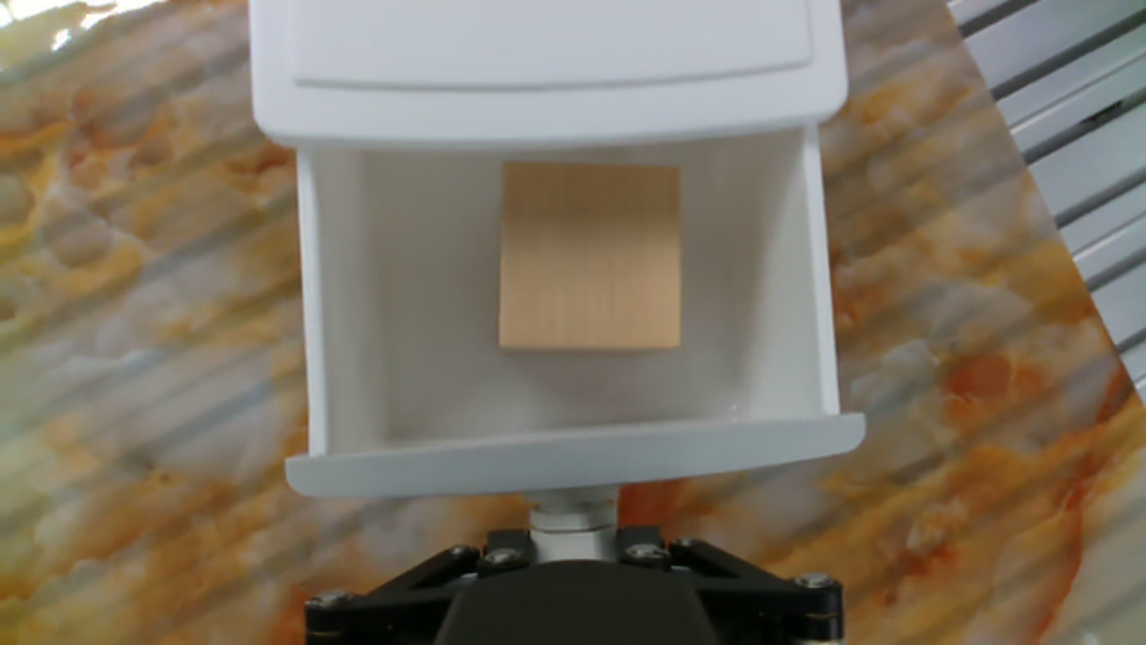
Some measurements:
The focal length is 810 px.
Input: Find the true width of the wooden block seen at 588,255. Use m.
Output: approximately 0.059 meters
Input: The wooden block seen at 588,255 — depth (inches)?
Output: approximately 10.5 inches
